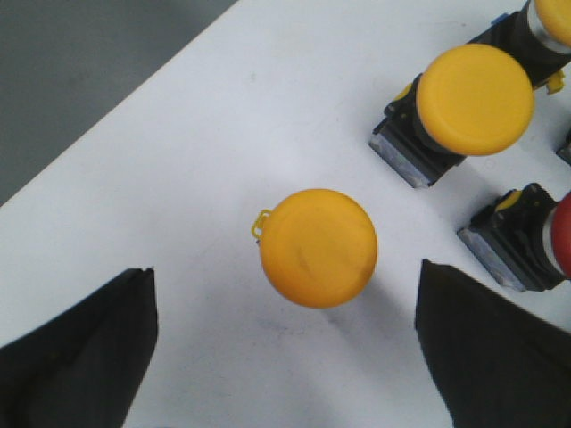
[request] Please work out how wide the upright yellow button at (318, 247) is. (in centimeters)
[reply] 3.8
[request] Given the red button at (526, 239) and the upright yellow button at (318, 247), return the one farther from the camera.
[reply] red button
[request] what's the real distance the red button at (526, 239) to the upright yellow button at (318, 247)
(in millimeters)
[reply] 84
